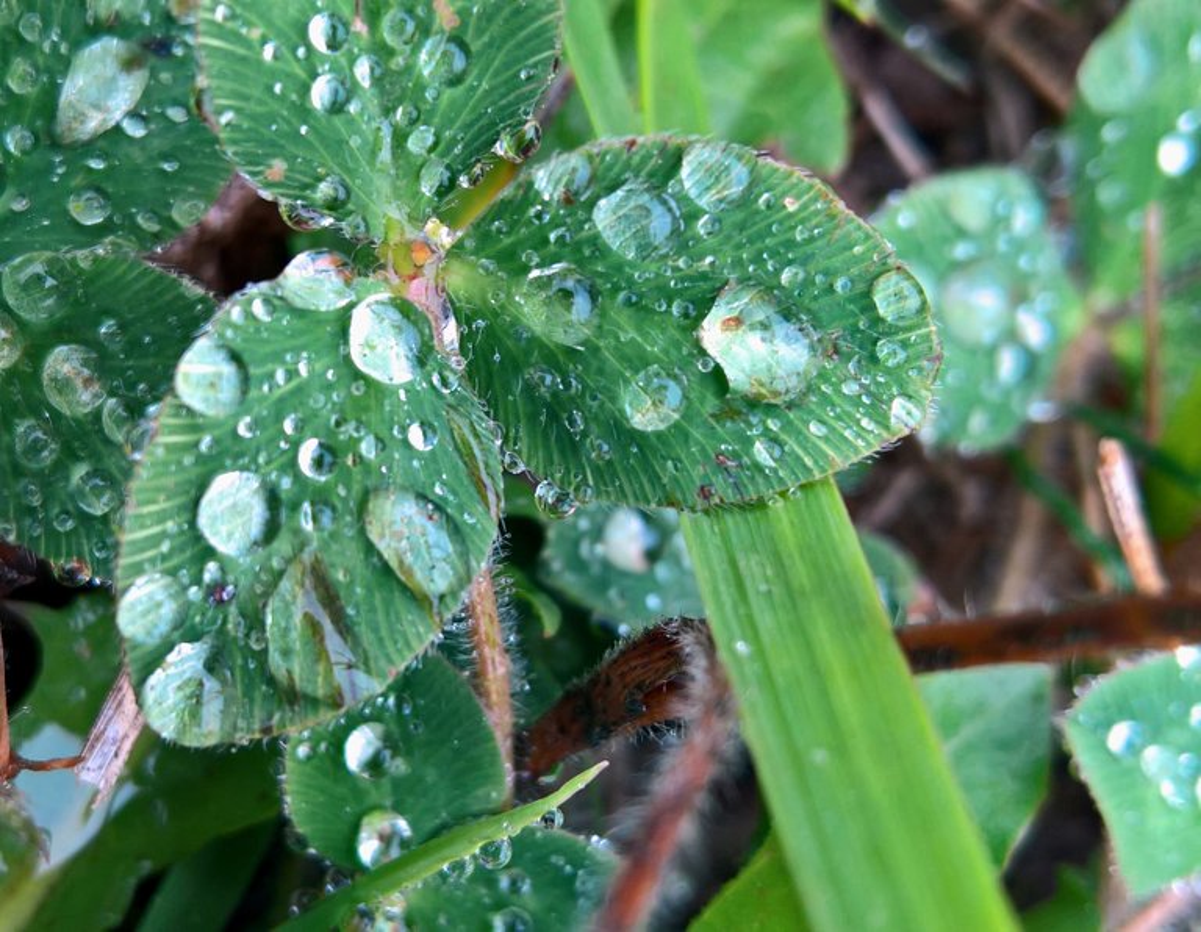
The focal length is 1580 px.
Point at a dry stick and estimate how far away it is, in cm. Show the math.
Position in the image: (1153, 319)
Endpoints: (1153, 204), (1153, 441)
Size in the image = 441 - 204 = 237 px
Physical size ≈ 1.5 cm
Distance from the camera = focal length * physical size / size in the image = 1580 * 1.5 / 237 = 10.0 cm
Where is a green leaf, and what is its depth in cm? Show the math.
Position in the image: (685, 326)
Endpoints: (451, 288), (934, 363)
Size in the image = sqrt((934 - 451)^2 + (363 - 288)^2) = 489 px
Physical size ≈ 2.0 cm
Distance from the camera = focal length * physical size / size in the image = 1580 * 2.0 / 489 = 6.5 cm
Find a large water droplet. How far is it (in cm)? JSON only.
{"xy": [760, 344], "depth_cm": 6.3}
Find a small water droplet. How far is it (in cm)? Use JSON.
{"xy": [235, 513], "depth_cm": 6.0}
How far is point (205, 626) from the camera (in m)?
0.059
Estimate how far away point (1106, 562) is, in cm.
9.7
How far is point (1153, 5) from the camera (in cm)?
9.8
